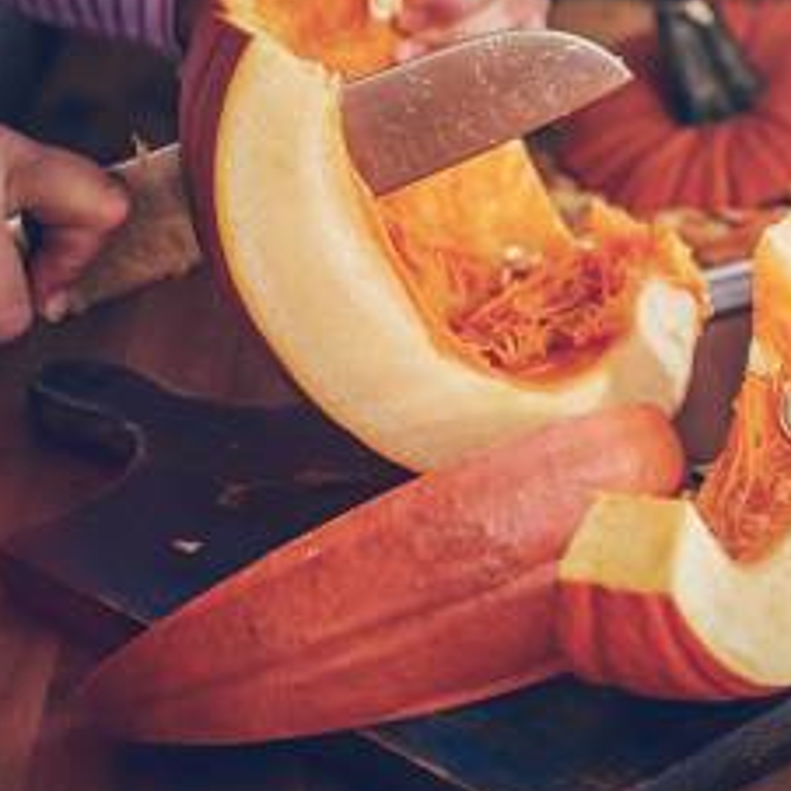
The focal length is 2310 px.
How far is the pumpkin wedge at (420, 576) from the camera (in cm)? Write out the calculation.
Edge pixels: (87, 716), (685, 481)
Actual size ≈ 27.2 cm
Size in pixels = √((685 − 87)² + (716 − 481)²) = 643 px
Depth = focal length × actual size ÷ size in pixels = 2310 × 27.2 ÷ 643 = 97.7 cm
